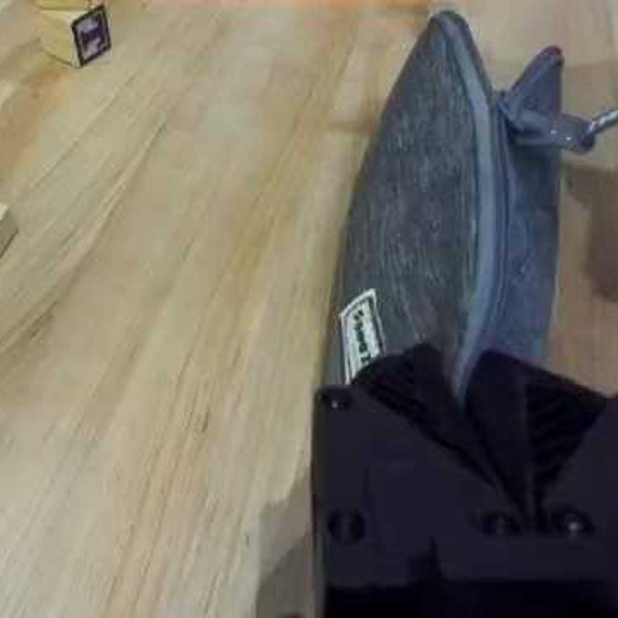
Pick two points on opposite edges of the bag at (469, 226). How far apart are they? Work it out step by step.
True size ≈ 9.2 cm
Edges: (358, 180), (556, 263)
Apparent size = sqrt((556 - 358)^2 + (263 - 180)^2) = 215 px
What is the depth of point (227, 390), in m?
0.263
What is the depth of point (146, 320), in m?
0.281
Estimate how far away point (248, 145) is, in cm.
35.7
